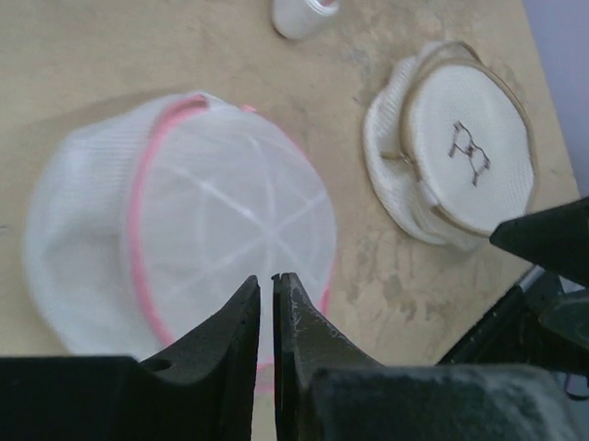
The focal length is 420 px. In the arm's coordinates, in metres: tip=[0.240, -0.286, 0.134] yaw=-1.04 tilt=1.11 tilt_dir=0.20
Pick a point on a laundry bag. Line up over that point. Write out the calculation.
Laundry bag: at (181, 204)
Where the gripper would land: (197, 282)
Error right in the image ≈ -0.010 m
Error up in the image ≈ 0.037 m
Image right, in the arm's axes = (cos(yaw), sin(yaw)) = (cos(-1.04), sin(-1.04)) = (0.506, -0.862)
Image up, in the arm's axes = (-sin(yaw), cos(yaw)) = (0.862, 0.506)
Move = error right × image right + error up × image up = -0.010 × (0.506, -0.862) + 0.037 × (0.862, 0.506) = (0.027, 0.027) m
Target = tip + move = (0.240, -0.286) + (0.027, 0.027) = (0.267, -0.259) m
Distance to move = √(0.027² + 0.027²) = 0.038 m
Lined up before moving (within 0.02 m)? 0.038 ≥ 0.02, so no
